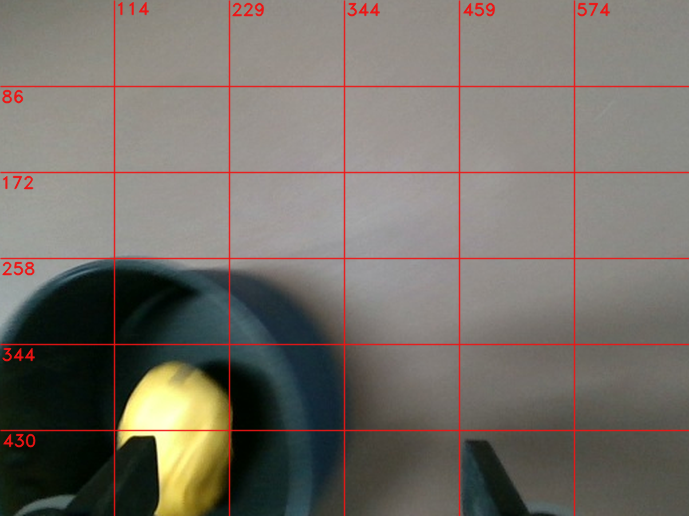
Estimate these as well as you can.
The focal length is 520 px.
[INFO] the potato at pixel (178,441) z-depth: 26 centimetres.
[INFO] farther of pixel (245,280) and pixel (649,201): Pixel (245,280).
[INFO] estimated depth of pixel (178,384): 27 centimetres.
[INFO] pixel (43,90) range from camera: 36 centimetres.
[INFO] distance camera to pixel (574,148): 26 centimetres.
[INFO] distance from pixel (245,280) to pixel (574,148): 19 centimetres.
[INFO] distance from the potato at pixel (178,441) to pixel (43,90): 27 centimetres.
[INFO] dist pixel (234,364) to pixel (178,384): 4 centimetres.
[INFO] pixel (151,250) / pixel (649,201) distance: 28 centimetres.
